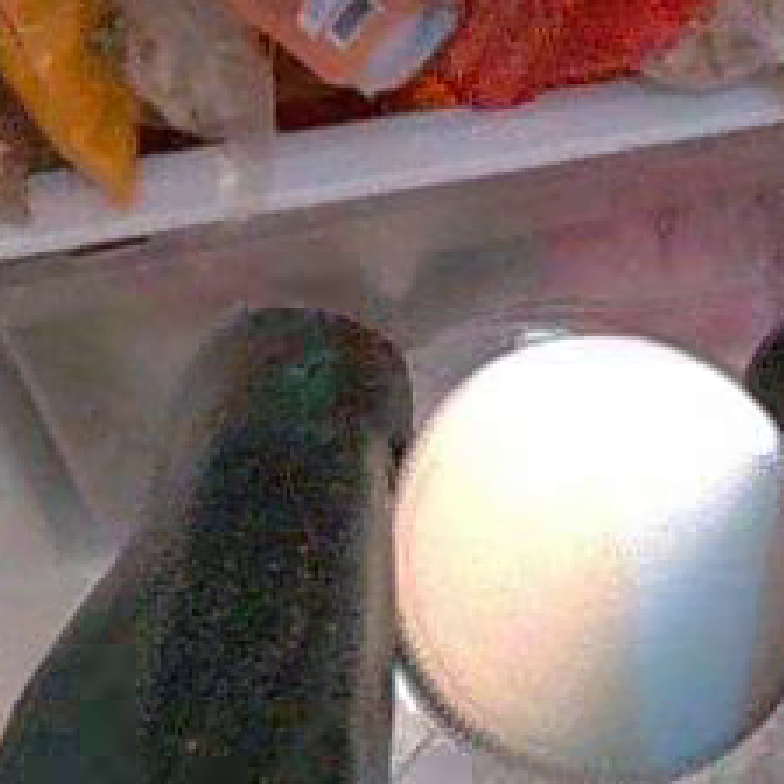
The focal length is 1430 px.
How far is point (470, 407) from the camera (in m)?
0.088
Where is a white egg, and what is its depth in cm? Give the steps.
Location: (600, 516)
Opposite edges: (605, 337), (605, 782)
Apparent span = 782 - 337 = 445 px
True span ~ 2.7 cm
Distance from the camera = focal length * true span / apparent span = 1430 * 2.7 / 445 = 8.7 cm
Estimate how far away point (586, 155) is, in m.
0.546
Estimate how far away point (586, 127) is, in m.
0.544
